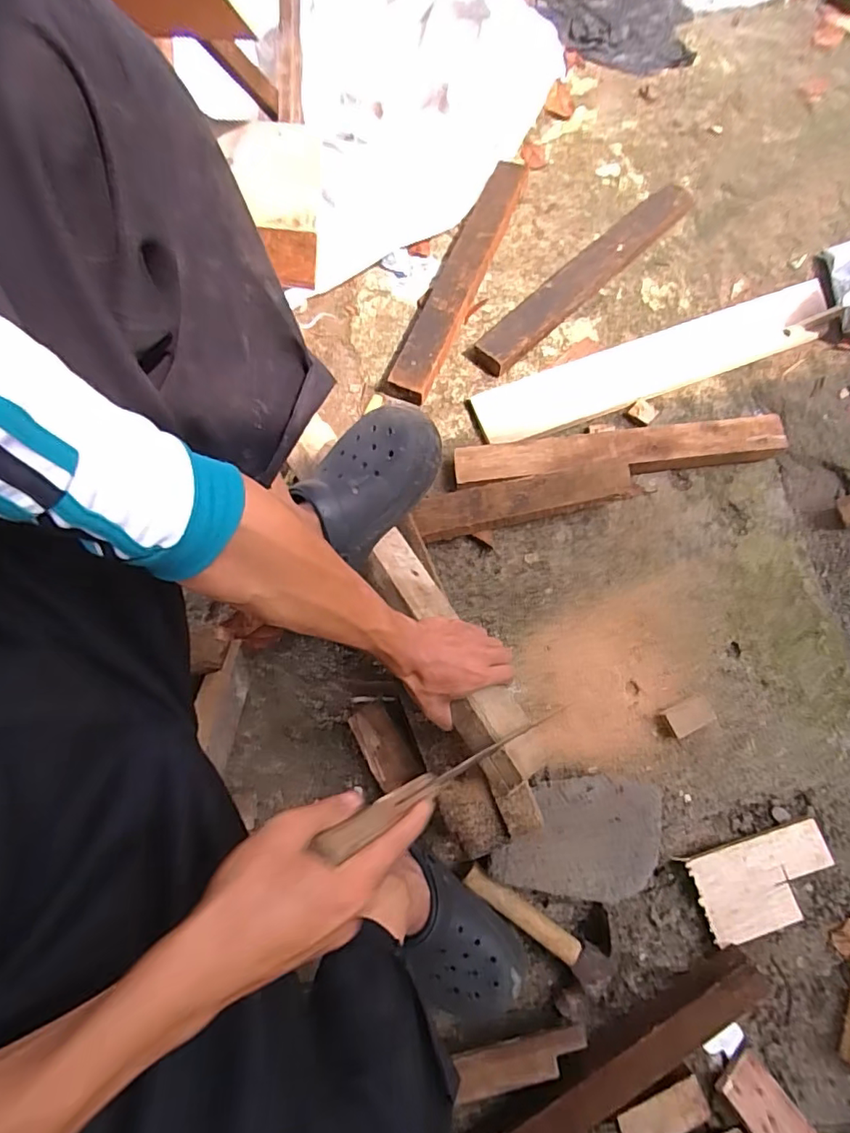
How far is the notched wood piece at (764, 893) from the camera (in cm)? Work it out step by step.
Edges: (699, 905), (832, 855)
True span ≈ 17.9 cm
Span in pixels = √((832 - 699)² + (905 - 855)²) = 142 px
Focal length ≈ 530 px
Distance = focal length × true span / span in pixels = 530 × 17.9 / 142 = 66.8 cm
